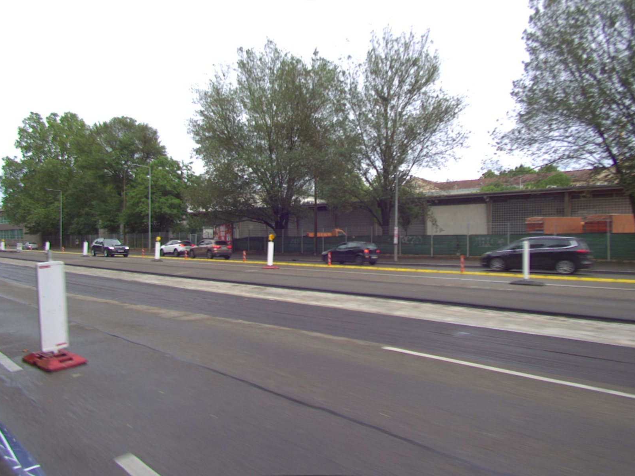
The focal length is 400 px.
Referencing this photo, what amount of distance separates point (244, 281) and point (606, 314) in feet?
35.9

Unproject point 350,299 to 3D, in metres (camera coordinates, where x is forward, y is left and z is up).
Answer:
(10.37, -0.86, -1.56)

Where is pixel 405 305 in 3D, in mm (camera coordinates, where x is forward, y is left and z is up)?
(9272, -2062, -1533)

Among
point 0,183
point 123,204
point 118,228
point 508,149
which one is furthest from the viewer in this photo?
point 0,183

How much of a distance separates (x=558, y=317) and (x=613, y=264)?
38.1 ft

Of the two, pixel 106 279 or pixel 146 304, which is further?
pixel 106 279

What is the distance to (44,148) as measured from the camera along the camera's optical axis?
254 feet

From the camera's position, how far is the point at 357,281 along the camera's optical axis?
13326 millimetres

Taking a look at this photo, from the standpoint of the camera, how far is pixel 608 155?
71.6 feet

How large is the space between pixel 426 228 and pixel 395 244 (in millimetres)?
14579

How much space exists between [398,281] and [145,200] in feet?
152

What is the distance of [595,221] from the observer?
86.7 ft

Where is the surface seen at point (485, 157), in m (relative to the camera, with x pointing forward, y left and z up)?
(24.38, -10.34, 4.78)

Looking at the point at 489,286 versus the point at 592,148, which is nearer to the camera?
the point at 489,286

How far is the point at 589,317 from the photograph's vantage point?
7271 mm

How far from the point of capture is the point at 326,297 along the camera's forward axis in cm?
1072

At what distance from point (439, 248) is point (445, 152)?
21.7 ft

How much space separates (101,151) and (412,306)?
206 ft

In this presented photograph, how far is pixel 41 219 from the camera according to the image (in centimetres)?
7172

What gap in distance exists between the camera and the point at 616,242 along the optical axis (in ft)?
69.5

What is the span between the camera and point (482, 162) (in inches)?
947

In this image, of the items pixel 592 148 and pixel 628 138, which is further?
pixel 592 148

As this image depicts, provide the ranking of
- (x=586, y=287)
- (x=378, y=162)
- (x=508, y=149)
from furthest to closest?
(x=378, y=162)
(x=508, y=149)
(x=586, y=287)
